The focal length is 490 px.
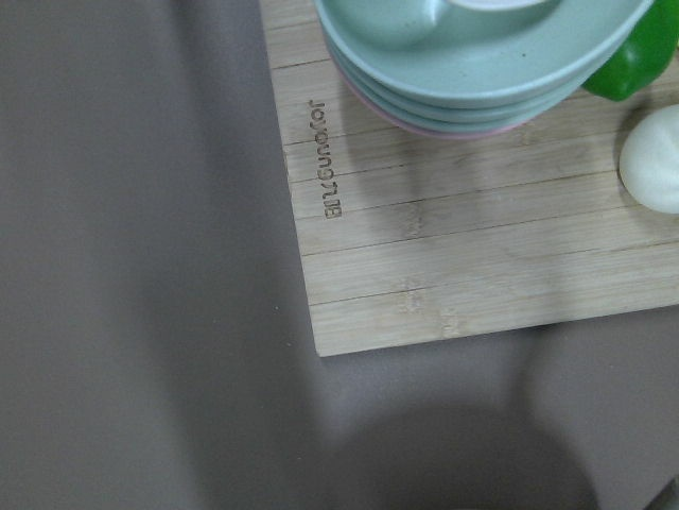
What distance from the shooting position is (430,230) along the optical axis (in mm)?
297

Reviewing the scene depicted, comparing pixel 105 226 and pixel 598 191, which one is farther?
pixel 105 226

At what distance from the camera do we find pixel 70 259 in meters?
0.322

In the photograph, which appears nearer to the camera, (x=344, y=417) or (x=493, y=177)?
(x=493, y=177)

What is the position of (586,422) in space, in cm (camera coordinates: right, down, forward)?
(16.0, 11.0, 31.9)

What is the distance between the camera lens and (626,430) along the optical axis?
1.047 ft

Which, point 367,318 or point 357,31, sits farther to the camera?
point 367,318

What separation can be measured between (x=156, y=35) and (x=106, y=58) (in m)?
0.035

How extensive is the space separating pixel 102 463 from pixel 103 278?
0.127 metres

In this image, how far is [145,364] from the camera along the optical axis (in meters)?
0.326

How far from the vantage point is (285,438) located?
0.327 metres

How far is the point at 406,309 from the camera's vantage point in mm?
301

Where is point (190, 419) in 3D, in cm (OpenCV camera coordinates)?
(-10.0, 11.1, 32.8)

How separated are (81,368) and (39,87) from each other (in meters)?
0.184

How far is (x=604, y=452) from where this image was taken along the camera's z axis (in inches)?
12.63

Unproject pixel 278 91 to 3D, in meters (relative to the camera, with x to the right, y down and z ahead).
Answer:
(-0.037, -0.096, 0.293)

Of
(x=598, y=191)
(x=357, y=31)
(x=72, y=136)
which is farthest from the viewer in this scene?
(x=72, y=136)

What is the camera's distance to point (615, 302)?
29.8 centimetres

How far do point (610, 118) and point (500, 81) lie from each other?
4.39 inches

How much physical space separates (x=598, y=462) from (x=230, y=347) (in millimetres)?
253

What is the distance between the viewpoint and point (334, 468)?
327 mm

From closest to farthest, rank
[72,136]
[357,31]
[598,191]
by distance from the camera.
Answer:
[357,31] < [598,191] < [72,136]

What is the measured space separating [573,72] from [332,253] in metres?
0.167
